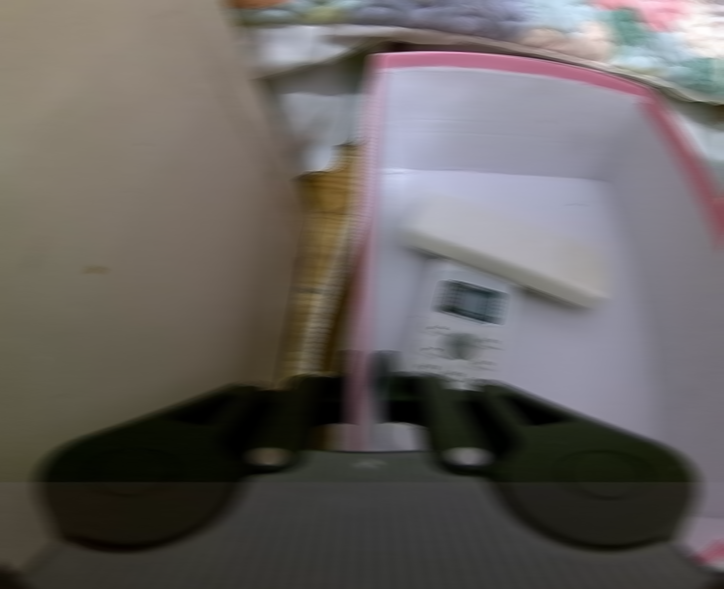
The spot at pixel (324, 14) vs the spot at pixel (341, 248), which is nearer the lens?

spot at pixel (324, 14)

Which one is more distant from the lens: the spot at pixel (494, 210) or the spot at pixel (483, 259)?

spot at pixel (494, 210)

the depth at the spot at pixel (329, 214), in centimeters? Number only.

27.7

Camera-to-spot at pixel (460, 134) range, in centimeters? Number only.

23.0

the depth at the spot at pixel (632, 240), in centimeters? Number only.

20.1

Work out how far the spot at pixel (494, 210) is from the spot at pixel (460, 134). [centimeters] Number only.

6.3

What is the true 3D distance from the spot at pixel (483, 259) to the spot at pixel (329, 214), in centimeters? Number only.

13.6

